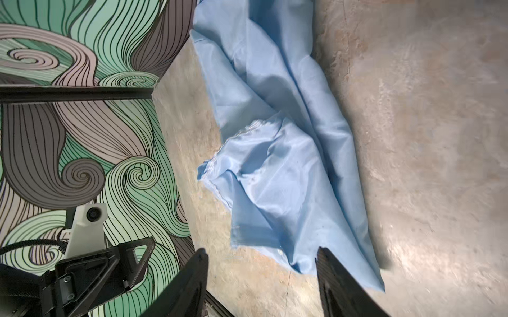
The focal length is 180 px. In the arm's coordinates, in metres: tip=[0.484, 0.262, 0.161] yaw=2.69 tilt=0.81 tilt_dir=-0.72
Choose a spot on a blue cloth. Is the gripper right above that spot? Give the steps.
Blue cloth: pixel (281, 173)
Where the gripper would land: (351, 180)
Offset right in the picture: about -0.073 m
Offset up in the picture: about -0.005 m, ignoring height (the point only appears above the landing spot because of the viewpoint)
Picture right, in the arm's axes = (cos(yaw), sin(yaw)) = (cos(2.69), sin(2.69)) = (-0.900, 0.436)
Picture up, in the arm's axes = (-sin(yaw), cos(yaw)) = (-0.436, -0.900)
Move = offset right * picture right + offset up * picture up = -0.073 * (-0.900, 0.436) + (-0.005) * (-0.436, -0.900) = (0.068, -0.027) m
New position = tip + move = (0.484, 0.262) + (0.068, -0.027) = (0.552, 0.235) m
Distance to move = sqrt(0.068^2 + (-0.027)^2) = 0.073 m
Lined up (within 0.02 m)? 0.073 >= 0.02, so no
